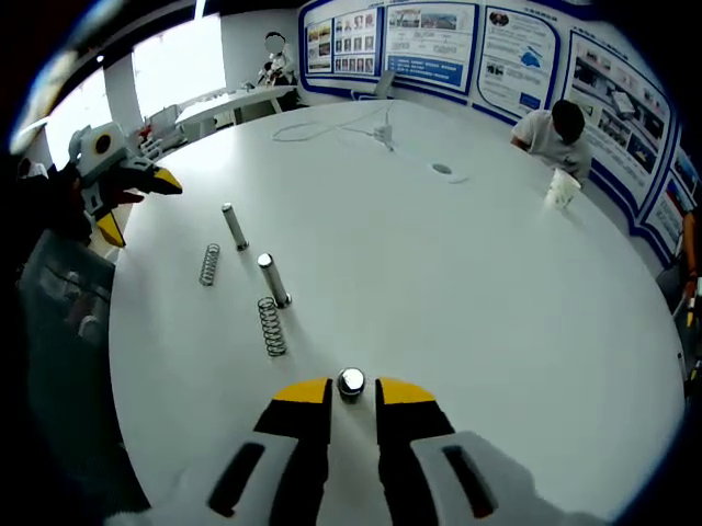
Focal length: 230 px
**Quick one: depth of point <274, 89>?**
Close to 62.0 in.

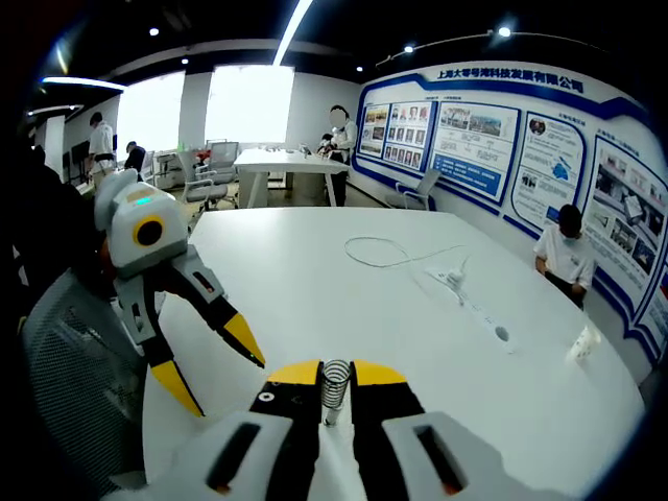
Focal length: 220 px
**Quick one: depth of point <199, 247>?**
Close to 18.0 in.

